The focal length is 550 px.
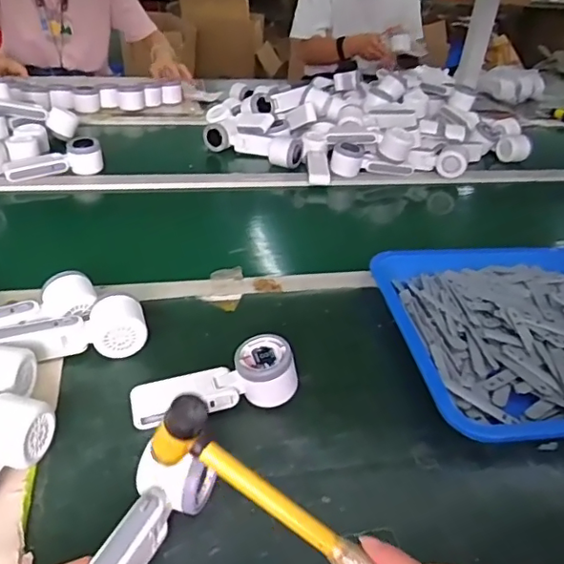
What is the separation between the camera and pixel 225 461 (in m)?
0.334

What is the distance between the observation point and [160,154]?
142.5 cm

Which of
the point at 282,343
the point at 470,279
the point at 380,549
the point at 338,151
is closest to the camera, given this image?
the point at 380,549

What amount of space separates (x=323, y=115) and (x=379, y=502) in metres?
0.888

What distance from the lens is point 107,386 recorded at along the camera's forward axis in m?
0.597

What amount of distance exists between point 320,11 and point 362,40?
0.294 metres

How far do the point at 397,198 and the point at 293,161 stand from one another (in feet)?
0.776

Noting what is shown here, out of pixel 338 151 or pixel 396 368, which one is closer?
pixel 396 368

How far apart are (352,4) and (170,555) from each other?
183.4 centimetres

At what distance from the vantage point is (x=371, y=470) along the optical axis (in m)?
0.529

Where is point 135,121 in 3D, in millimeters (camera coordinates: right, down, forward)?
(-354, -389, 1324)

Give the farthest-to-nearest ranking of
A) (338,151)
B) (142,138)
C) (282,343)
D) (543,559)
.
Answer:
(142,138)
(338,151)
(282,343)
(543,559)

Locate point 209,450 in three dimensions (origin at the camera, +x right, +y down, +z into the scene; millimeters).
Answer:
(-44, 102, 335)

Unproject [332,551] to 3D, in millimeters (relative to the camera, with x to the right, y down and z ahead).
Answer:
(30, 159, 332)

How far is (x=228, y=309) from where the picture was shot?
707mm

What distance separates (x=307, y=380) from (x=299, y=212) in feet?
2.032

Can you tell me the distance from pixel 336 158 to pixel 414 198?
0.655 ft

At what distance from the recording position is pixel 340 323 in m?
0.695

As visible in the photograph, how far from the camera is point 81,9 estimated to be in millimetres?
1599

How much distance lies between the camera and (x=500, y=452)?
56.0 cm

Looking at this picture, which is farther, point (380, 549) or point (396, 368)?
point (396, 368)

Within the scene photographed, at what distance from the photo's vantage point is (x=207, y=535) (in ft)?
1.511

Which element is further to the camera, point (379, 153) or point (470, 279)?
point (379, 153)
